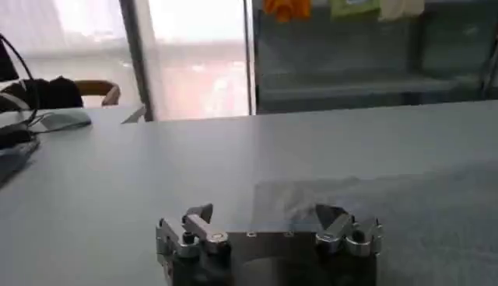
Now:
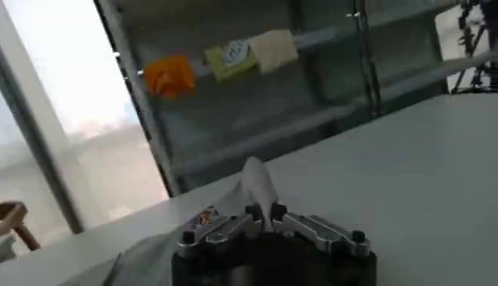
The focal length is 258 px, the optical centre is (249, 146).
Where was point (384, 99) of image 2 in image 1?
[493, 84]
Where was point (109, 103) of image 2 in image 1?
[204, 13]
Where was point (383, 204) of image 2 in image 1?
out of view
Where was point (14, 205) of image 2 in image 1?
[112, 86]
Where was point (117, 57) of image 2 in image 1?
out of view
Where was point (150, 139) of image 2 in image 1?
[256, 57]
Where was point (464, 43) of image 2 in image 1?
out of view
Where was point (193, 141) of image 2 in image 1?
[275, 72]
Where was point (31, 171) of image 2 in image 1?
[123, 59]
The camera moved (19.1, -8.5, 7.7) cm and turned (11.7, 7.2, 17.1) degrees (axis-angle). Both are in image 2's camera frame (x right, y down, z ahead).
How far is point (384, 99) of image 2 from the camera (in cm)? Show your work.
In image 1: (493, 84)
Lens distortion: small
Without the rotation = (493, 84) rotated by (-11.7, -7.2, -17.1) degrees = (412, 86)
Shift in x = 412 - 384 = 28 px
Pixels from centre = 412 - 249 = 163 px
Depth = (focal length * move right - pixels from centre * move ahead) / shift = (258 * 19.1 - 163 * 7.7) / 28 = (4927.8 - 1255.1) / 28 = 3672.7 / 28 = 131.2 cm
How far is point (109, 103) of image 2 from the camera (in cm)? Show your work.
In image 1: (204, 13)
Lens distortion: small
Without the rotation = (204, 13) rotated by (-11.7, -7.2, -17.1) degrees = (146, 92)
Shift in x = 146 - 109 = 37 px
Pixels from centre = 146 - 249 = -103 px
Depth = (focal length * move right - pixels from centre * move ahead) / shift = (258 * 19.1 - (-103) * 7.7) / 37 = (4927.8 - (-793.1)) / 37 = 5720.9 / 37 = 154.6 cm
